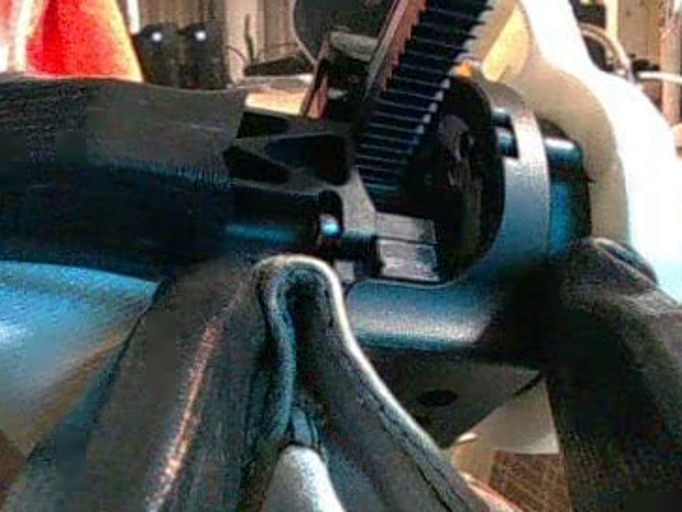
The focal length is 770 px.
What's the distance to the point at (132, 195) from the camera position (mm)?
95 mm
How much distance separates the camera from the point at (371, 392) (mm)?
84 mm
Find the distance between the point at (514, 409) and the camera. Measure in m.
0.130 m
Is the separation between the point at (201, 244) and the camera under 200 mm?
Yes
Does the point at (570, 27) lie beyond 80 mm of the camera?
Yes
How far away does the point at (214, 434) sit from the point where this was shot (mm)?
68 mm
